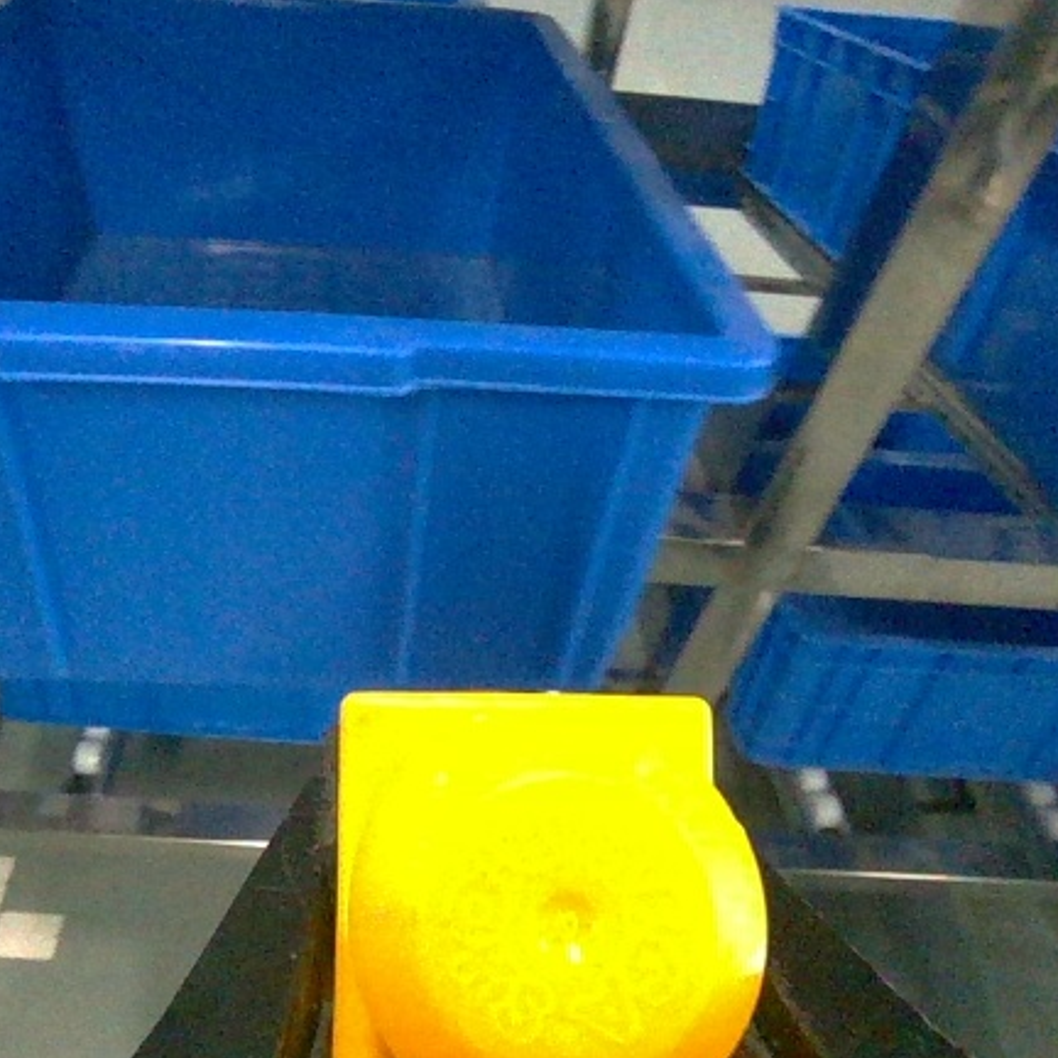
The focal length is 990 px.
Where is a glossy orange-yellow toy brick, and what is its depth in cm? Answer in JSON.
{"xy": [549, 956], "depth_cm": 6.4}
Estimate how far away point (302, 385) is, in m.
0.291
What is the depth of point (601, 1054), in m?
0.063
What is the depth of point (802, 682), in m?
0.856
